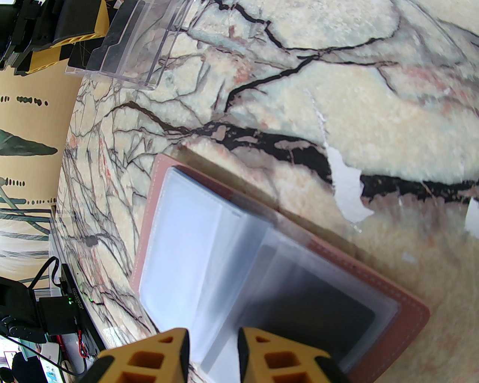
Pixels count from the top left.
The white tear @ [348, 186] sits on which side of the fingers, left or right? right
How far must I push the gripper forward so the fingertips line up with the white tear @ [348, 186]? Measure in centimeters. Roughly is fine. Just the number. 2
